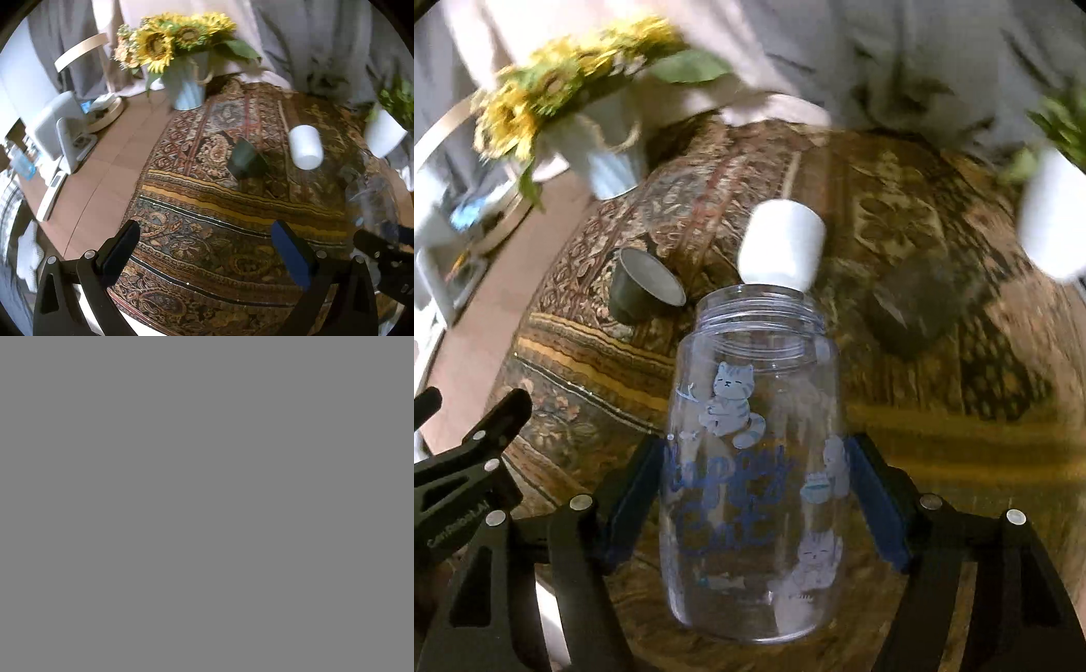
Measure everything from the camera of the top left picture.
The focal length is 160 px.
> Please give distance of the white cylinder located at 306,147 from the sunflower vase located at 187,87. In cm, please. Digits only.
29.8
> dist pixel 252,275 to the cloth located at 207,232, in cm? Digits only.
9.2
> What is the direct line distance between pixel 283,242 and pixel 302,138, in cm? Digits only.
22.8
> What's the z-distance of the sunflower vase located at 187,87 from the camera, in cm? Digits only.
35.5
> Quick one: the white cylinder located at 306,147 or pixel 252,275, which is farther out from the camera?
white cylinder located at 306,147
> Which object lies further away from the lens, the cloth located at 207,232 or pixel 210,93?
pixel 210,93
> I'd like the distance from the camera to pixel 195,208. In cm, please. Digits only.
24.5
